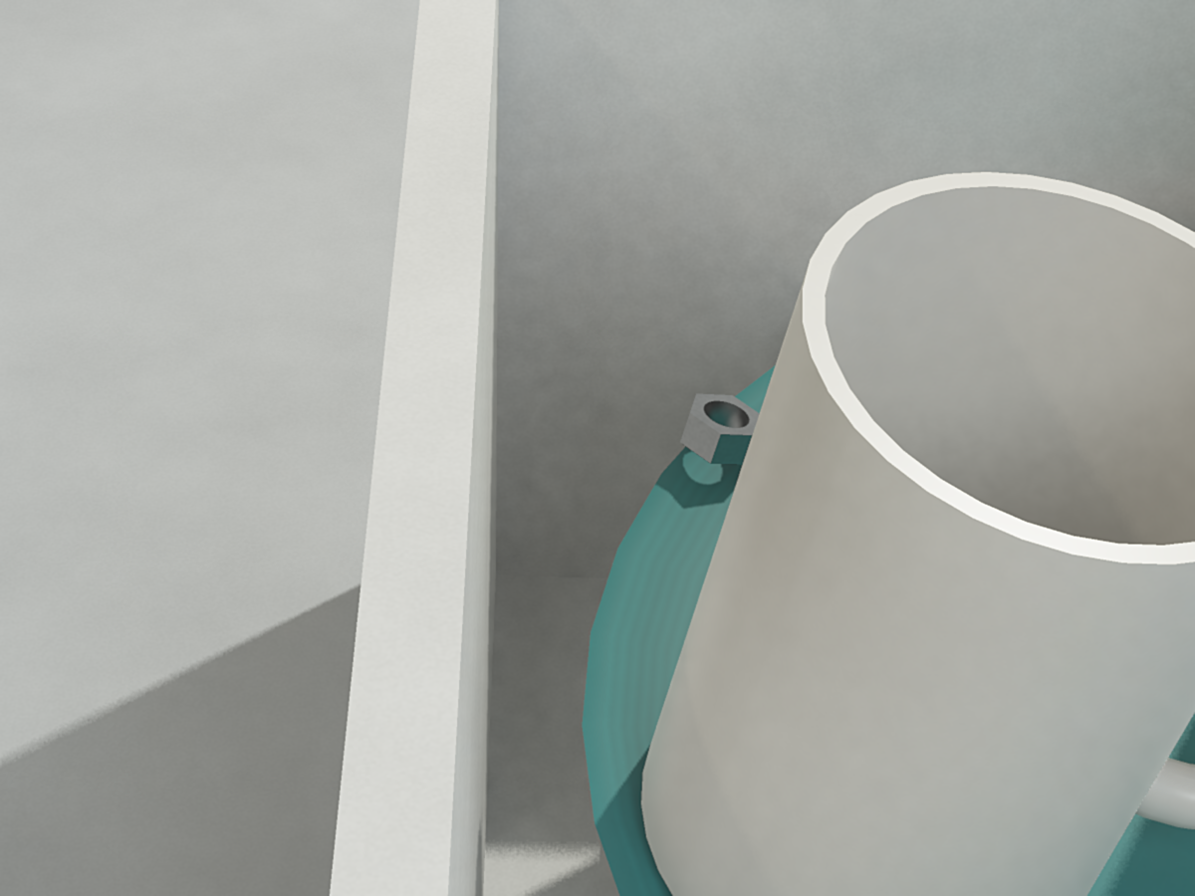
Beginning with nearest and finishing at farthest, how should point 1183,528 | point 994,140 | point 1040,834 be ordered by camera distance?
1. point 1040,834
2. point 1183,528
3. point 994,140

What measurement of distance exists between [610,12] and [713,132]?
0.112ft

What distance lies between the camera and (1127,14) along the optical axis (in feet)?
1.51

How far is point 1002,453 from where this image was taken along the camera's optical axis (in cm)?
37.3

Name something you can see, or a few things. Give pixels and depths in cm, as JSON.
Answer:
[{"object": "nut", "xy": [719, 428], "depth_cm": 43.1}]

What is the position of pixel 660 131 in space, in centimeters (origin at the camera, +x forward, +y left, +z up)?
(47.7, -1.3, 6.3)

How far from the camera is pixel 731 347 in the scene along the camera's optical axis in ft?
1.68

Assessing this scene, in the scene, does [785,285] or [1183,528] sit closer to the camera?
[1183,528]

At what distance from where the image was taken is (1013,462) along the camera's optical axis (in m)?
0.37

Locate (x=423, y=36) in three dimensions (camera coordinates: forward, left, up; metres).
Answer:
(0.417, 0.030, 0.072)

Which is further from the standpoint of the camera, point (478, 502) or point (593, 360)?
point (593, 360)

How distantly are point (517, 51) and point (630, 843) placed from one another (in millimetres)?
164

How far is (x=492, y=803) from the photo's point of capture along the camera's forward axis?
1.650 feet

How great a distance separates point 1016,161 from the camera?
482 mm

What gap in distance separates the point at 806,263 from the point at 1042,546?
21.6cm

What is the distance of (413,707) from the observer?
0.970 feet

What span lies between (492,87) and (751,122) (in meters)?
0.08

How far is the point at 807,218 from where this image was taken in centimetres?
49.0
